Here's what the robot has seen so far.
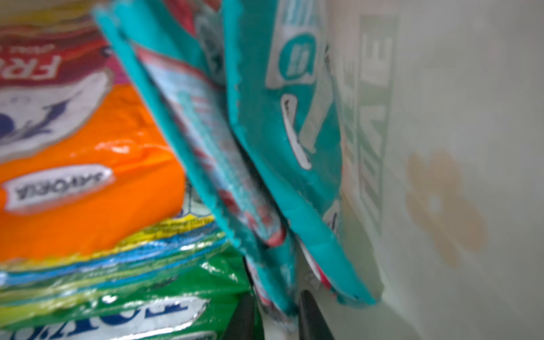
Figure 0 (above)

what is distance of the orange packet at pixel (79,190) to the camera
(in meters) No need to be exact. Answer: 0.07m
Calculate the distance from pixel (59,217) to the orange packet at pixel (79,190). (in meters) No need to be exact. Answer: 0.01m
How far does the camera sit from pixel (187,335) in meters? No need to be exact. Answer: 0.11m
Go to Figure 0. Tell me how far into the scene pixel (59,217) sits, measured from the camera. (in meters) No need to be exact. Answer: 0.07m
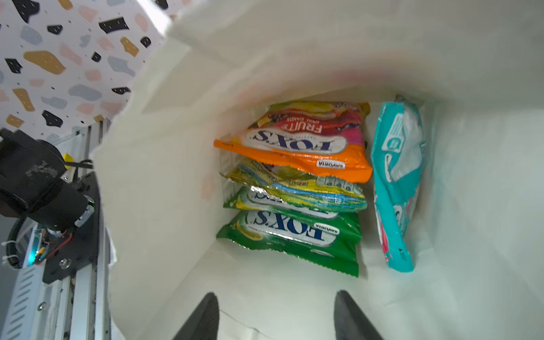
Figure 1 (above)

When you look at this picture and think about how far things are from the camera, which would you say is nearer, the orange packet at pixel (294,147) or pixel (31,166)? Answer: the orange packet at pixel (294,147)
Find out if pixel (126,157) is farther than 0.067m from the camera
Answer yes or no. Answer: yes
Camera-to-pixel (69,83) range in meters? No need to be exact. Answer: 0.54m
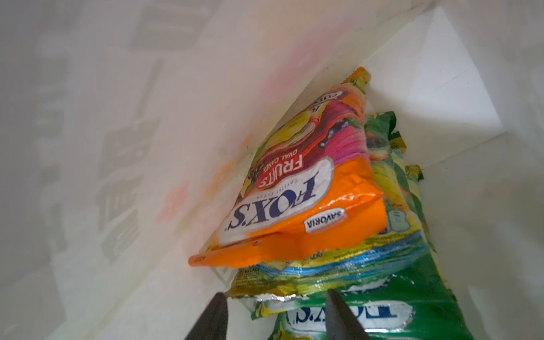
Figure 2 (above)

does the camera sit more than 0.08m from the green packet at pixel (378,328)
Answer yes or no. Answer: yes
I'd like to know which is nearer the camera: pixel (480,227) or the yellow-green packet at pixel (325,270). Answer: the yellow-green packet at pixel (325,270)
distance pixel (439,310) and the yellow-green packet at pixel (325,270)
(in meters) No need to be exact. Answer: 0.06m
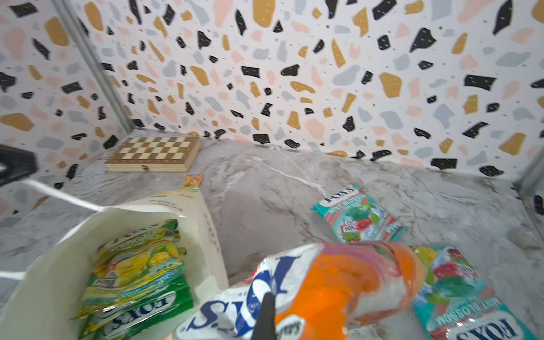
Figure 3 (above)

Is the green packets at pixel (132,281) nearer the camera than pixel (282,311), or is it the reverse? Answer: pixel (282,311)
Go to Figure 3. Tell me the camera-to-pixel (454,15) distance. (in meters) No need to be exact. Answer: 0.41m
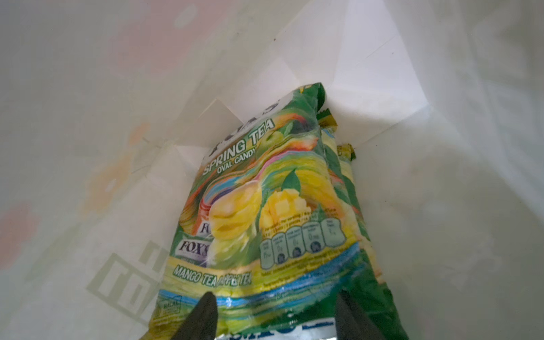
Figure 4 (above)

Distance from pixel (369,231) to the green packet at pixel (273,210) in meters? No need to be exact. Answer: 0.09m
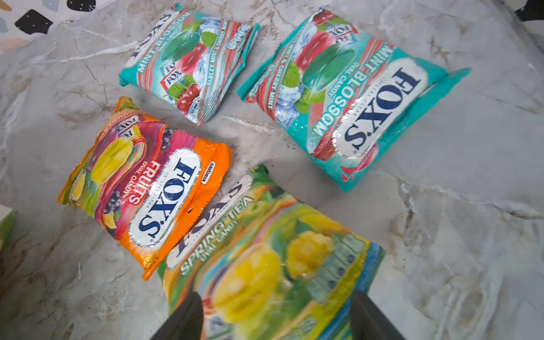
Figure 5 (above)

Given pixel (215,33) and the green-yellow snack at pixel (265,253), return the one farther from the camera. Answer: pixel (215,33)
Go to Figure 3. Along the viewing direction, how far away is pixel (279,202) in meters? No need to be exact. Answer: 0.54m
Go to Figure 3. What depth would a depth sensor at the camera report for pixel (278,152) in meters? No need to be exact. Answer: 0.67m
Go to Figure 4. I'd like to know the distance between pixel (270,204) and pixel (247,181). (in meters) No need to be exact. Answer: 0.03m
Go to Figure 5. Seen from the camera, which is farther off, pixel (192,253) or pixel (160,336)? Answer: pixel (192,253)
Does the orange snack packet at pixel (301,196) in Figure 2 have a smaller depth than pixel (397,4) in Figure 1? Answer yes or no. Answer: no
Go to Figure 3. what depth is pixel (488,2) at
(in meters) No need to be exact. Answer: 0.38m
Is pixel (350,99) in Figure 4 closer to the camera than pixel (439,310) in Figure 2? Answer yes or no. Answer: no
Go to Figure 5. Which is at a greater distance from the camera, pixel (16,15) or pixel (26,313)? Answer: pixel (16,15)
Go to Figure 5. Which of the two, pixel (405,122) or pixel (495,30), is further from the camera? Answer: pixel (495,30)
